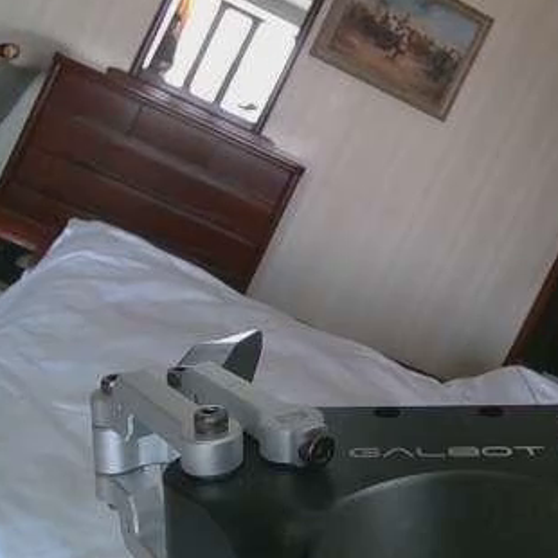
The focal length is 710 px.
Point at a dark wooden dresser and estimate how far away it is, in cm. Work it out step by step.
Position in the image: (114, 150)
Endpoints: (28, 124), (273, 227)
Span in pixels = sqrt((273 - 28)**2 + (227 - 124)**2) = 266 px
True span ~ 107.9 cm
Depth = focal length * true span / span in pixels = 710 * 107.9 / 266 = 288.0 cm
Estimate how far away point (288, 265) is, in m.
3.567
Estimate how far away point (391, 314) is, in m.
3.704
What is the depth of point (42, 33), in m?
3.208
